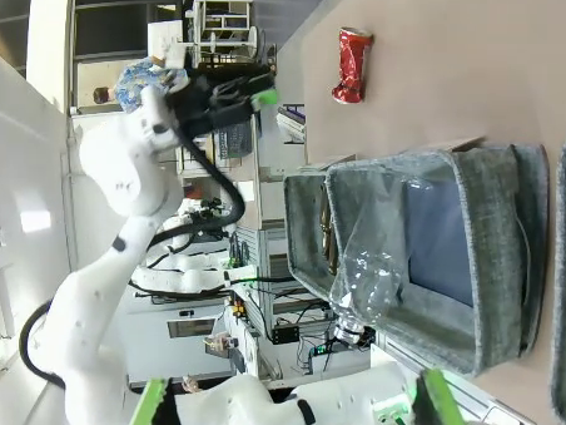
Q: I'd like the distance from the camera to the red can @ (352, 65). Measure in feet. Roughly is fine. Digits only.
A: 2
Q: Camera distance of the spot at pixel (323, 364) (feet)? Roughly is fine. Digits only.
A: 8
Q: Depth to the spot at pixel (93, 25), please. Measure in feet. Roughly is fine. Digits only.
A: 16
